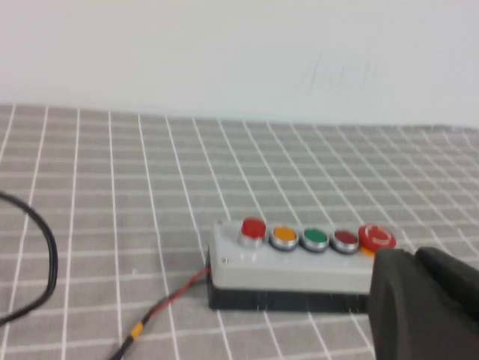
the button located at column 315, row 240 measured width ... 1.0 inches
